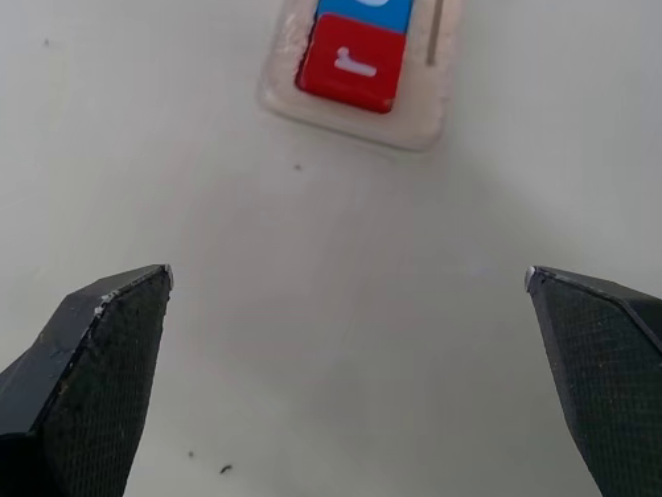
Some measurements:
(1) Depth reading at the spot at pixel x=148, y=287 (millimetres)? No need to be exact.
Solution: 89 millimeters
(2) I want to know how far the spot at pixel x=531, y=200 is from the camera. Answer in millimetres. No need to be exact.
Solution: 174 millimeters
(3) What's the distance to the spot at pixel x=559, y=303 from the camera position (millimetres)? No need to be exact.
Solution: 93 millimeters
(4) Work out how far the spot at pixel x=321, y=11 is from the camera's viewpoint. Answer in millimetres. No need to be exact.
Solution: 176 millimeters
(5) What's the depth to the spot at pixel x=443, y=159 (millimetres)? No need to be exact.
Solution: 173 millimeters
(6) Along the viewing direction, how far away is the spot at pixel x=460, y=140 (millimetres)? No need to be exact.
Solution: 177 millimeters
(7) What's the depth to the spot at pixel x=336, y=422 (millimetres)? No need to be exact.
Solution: 137 millimeters
